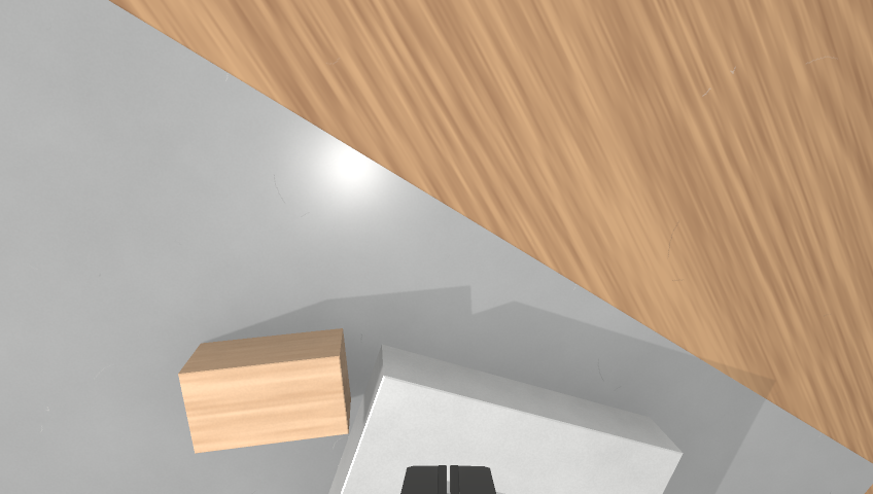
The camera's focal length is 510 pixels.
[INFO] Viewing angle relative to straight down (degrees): 16°
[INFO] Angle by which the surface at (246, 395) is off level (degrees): 0°
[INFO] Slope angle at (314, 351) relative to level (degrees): 90°
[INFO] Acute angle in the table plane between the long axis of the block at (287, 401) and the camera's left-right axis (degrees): 3°
